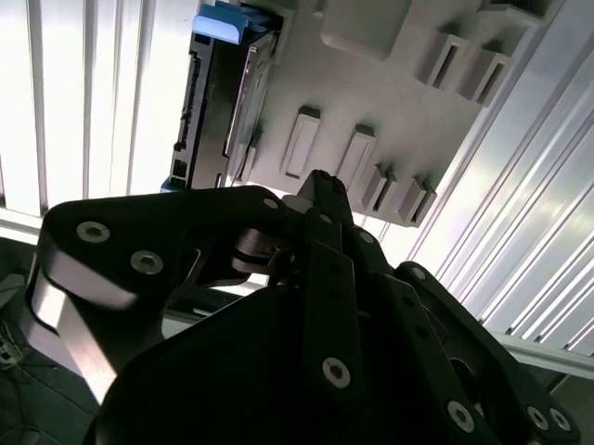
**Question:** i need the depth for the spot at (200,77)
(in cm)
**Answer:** 14.1 cm

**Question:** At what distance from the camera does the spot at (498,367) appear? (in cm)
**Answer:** 9.2 cm

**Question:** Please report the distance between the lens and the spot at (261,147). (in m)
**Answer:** 0.308 m

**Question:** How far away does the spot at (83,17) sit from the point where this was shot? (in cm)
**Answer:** 26.8 cm

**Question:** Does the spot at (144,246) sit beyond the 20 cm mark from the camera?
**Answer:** no

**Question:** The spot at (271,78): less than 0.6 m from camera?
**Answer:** yes

